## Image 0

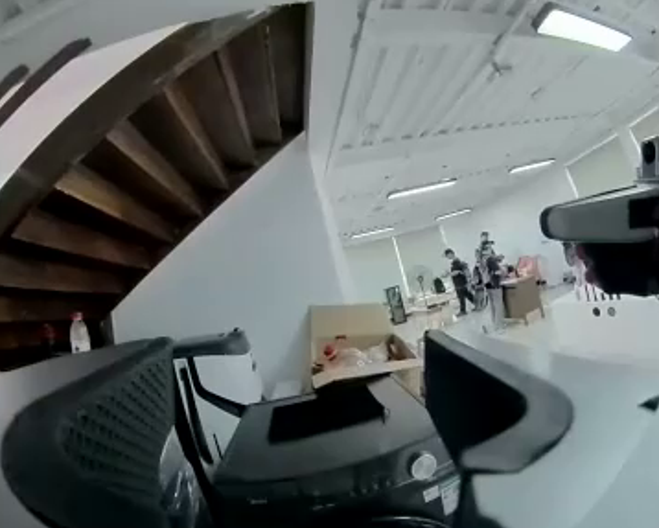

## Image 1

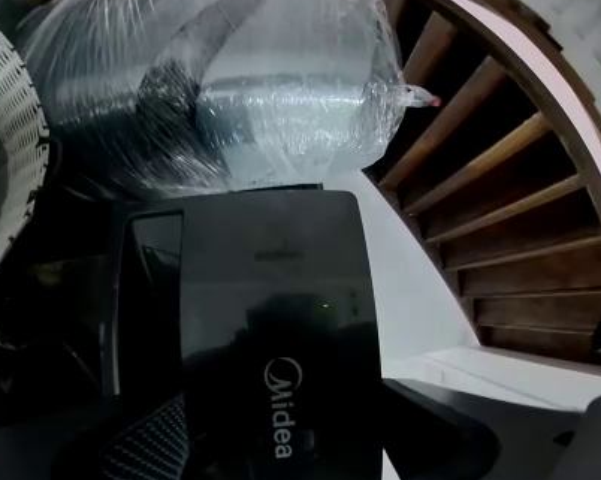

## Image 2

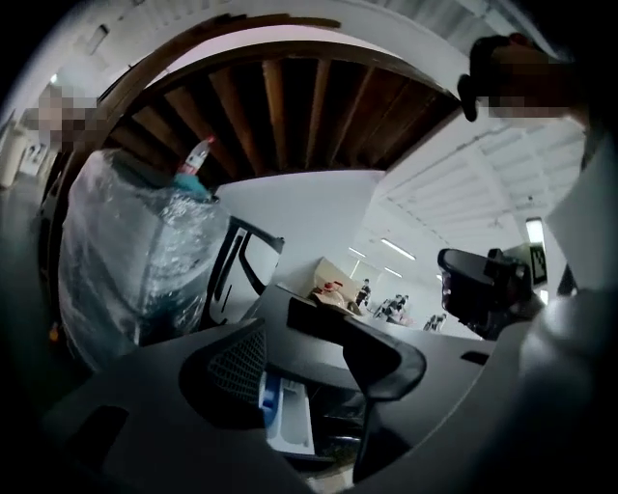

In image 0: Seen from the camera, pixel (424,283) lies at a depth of 19.4ft.
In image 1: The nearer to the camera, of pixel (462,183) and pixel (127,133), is pixel (127,133).
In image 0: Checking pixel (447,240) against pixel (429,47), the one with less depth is pixel (429,47).
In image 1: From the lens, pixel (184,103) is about 1.1ft away.
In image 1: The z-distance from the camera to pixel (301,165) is 1.8ft.
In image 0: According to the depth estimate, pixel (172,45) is 2.4ft from the camera.
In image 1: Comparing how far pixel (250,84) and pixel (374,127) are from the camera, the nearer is pixel (250,84).
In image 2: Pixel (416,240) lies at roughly 9.7ft from the camera.
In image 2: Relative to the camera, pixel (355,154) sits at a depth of 4.5ft.
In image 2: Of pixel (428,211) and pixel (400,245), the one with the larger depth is pixel (400,245).
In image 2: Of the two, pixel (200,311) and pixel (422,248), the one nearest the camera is pixel (200,311).
